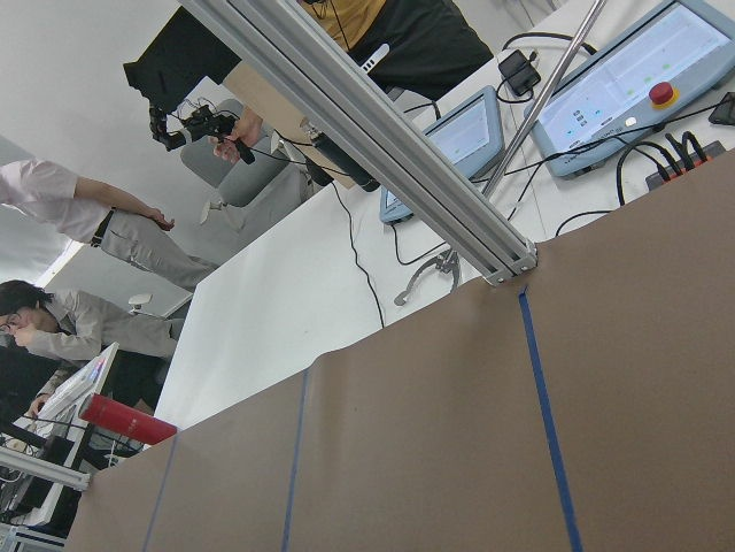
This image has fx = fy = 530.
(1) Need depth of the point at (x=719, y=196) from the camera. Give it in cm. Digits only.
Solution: 52.4
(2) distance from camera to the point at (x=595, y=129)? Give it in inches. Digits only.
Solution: 31.6
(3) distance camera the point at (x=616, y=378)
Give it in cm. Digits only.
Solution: 50.4
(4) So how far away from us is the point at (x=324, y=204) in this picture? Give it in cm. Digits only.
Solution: 141.6
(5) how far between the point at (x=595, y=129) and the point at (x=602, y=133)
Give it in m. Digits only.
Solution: 0.018
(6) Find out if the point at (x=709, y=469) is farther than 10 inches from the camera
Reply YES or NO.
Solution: YES
